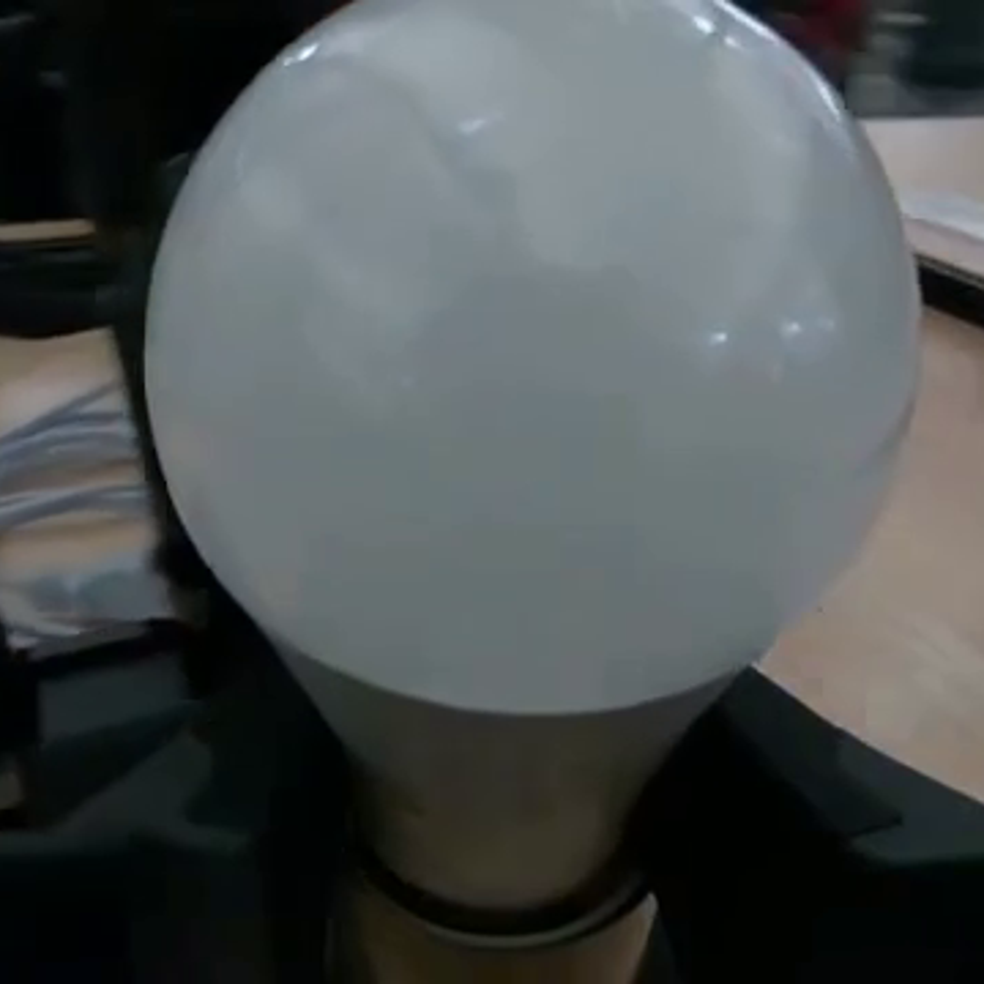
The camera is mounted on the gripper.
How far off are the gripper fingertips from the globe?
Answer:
Around 59 mm to the globe.
